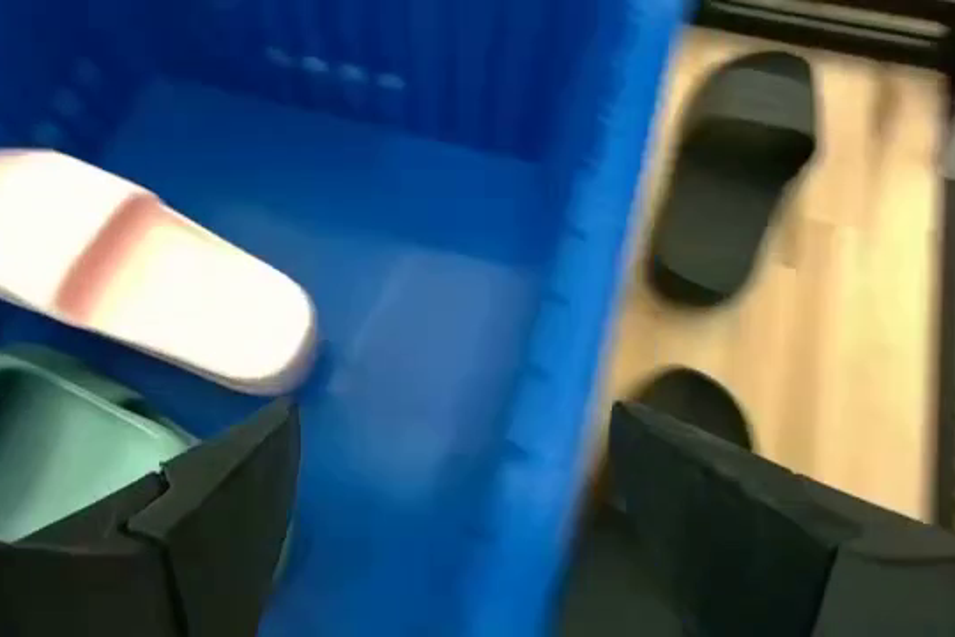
Would the pink slide seen at (55, 236) have to shift right in the image to move horizontally toward the black slide seen at (747, 144)?
Answer: Yes.
Measured horizontally, which side edge of the photo is a longer distance from the pink slide seen at (55, 236): left or right?
Answer: Right.
Which side of the image centre is crowded by the black slide seen at (747, 144), left or right?
Answer: Right.
